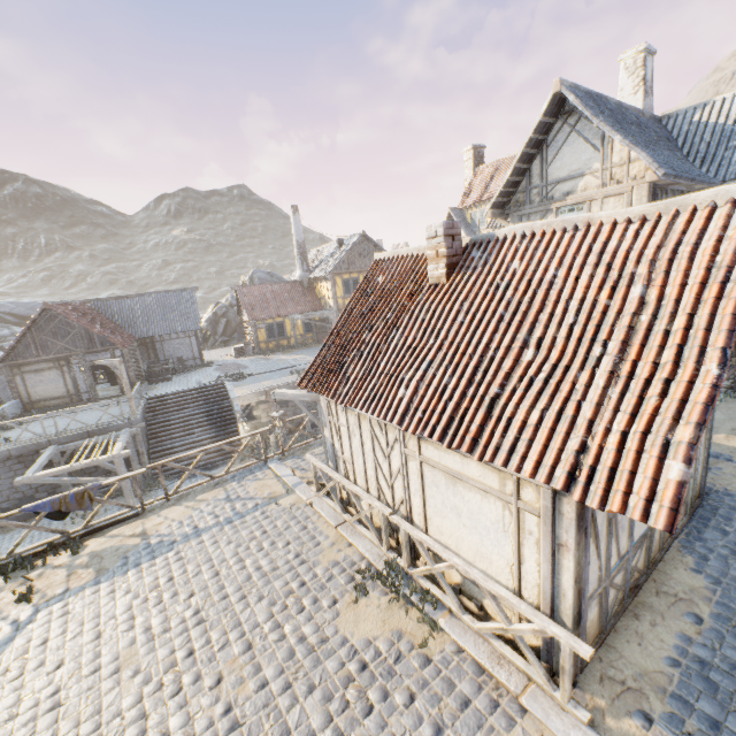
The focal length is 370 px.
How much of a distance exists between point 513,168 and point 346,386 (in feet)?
29.8

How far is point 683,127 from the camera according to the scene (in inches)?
518

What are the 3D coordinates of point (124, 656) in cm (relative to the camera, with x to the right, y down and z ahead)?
(-395, 468, 597)

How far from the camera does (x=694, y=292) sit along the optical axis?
4.24m

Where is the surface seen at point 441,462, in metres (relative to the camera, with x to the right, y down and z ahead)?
(1.16, 1.51, 5.84)

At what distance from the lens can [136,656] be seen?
595 centimetres

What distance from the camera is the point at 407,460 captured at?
6.56m

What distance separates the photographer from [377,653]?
555 cm

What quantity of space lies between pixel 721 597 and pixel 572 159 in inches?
436

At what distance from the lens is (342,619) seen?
6.18 m

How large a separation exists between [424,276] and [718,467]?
8.63 meters

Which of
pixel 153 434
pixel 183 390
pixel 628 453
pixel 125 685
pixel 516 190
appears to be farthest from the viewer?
pixel 183 390

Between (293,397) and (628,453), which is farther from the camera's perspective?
(293,397)

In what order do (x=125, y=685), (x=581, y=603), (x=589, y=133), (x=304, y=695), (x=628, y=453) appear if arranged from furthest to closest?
(x=589, y=133) → (x=125, y=685) → (x=304, y=695) → (x=581, y=603) → (x=628, y=453)

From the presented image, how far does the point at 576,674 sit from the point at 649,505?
3.13 metres

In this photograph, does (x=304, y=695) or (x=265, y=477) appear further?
(x=265, y=477)

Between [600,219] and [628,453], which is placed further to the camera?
[600,219]

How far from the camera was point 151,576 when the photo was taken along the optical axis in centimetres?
762

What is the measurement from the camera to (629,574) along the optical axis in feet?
18.6

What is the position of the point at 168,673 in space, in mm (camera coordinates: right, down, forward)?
(-3046, 4661, 5617)

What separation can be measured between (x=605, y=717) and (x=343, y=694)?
329 centimetres

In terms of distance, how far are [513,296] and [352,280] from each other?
2565cm

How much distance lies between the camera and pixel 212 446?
10.8 meters
